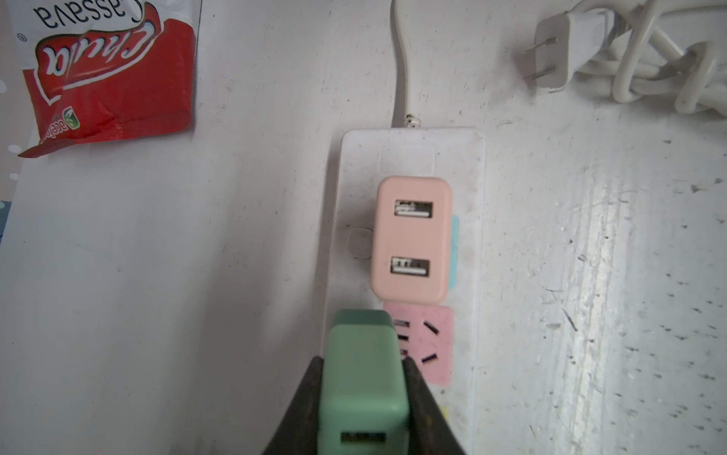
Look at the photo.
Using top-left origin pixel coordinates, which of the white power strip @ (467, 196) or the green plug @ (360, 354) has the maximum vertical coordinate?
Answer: the green plug
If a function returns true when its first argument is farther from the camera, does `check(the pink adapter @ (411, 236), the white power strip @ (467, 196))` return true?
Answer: no
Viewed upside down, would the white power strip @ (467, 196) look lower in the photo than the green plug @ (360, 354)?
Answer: yes
